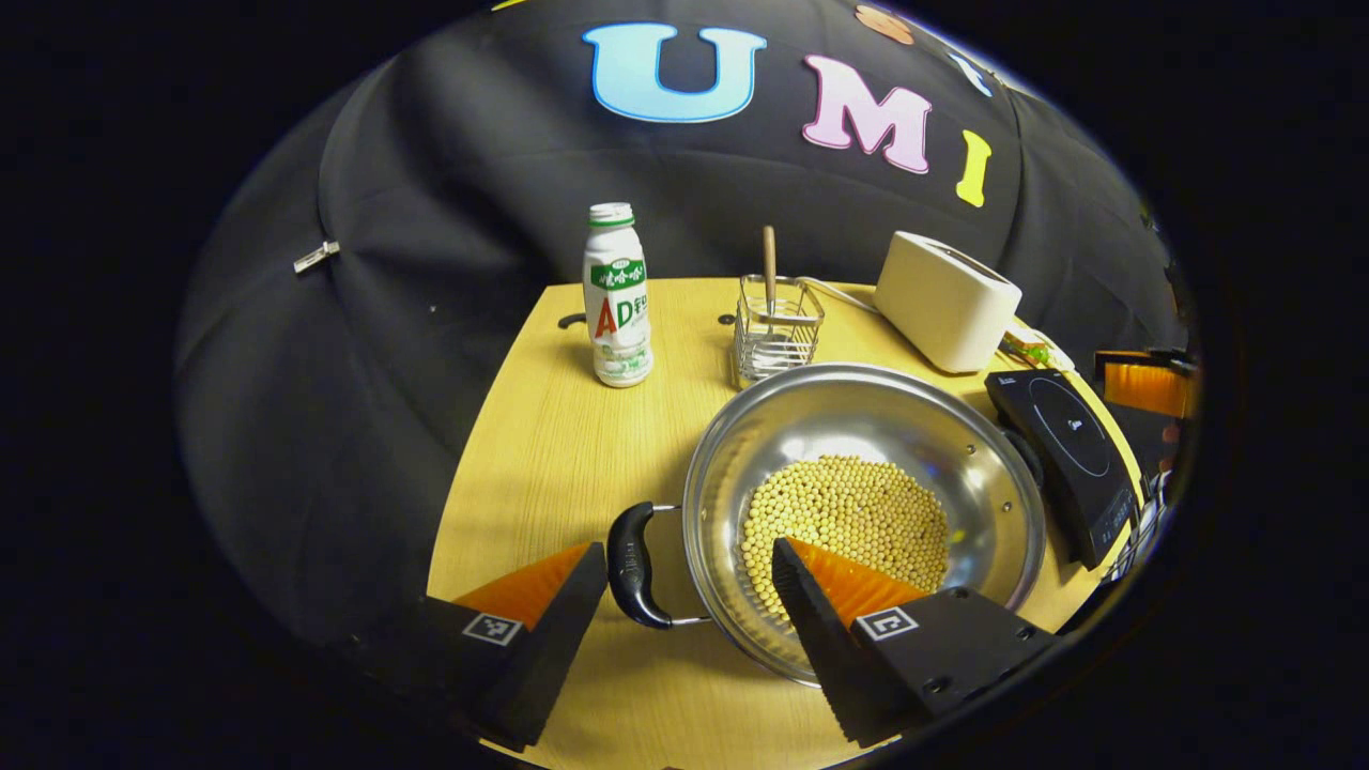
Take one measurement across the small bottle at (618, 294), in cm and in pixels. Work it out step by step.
True size ~ 5.5 cm
Edge pixels: (584, 297), (646, 292)
Size in pixels = sqrt((646 - 584)**2 + (297 - 292)**2) = 62 px
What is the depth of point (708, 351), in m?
0.406
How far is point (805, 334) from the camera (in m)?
0.307
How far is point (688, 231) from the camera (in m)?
0.572
